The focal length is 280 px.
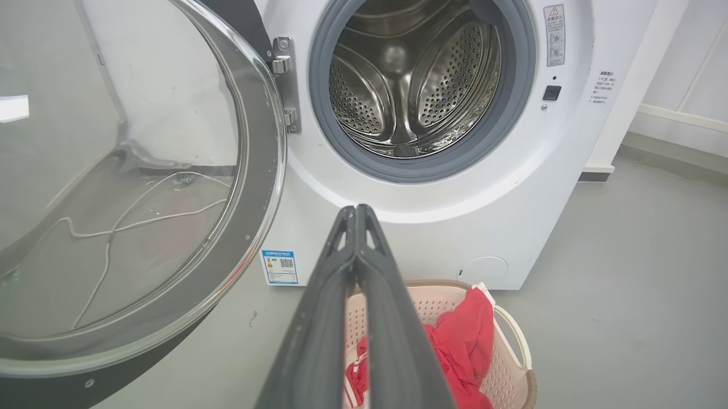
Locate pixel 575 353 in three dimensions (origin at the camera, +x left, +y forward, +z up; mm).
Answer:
(-450, 567, -332)

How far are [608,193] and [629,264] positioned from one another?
17.25 inches

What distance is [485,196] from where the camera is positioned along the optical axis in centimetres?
52.4

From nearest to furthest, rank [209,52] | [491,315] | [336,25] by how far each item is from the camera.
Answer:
[209,52] → [336,25] → [491,315]

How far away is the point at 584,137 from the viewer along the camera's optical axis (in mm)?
447

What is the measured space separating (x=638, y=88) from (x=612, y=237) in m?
0.58

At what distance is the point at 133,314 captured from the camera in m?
0.26

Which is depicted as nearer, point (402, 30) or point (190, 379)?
point (190, 379)

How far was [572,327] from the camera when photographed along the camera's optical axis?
2.025ft

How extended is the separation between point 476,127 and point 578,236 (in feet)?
2.19

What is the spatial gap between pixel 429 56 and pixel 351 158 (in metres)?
0.42

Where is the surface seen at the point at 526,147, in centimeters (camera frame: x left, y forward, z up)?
(-28.6, 47.9, 8.5)

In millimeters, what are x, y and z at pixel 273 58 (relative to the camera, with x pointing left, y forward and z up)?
(119, 378, 188)

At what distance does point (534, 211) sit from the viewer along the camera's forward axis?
531 millimetres

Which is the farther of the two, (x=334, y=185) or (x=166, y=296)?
(x=334, y=185)

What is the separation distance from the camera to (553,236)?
0.87 metres

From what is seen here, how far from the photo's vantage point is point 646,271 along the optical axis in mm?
749

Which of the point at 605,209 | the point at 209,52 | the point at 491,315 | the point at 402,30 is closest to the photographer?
the point at 209,52

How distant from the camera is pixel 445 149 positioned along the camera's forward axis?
1.711 ft

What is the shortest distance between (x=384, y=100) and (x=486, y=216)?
448 mm

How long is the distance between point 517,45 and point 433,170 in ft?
0.74

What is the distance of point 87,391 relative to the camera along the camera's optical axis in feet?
0.82

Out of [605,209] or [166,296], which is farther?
[605,209]
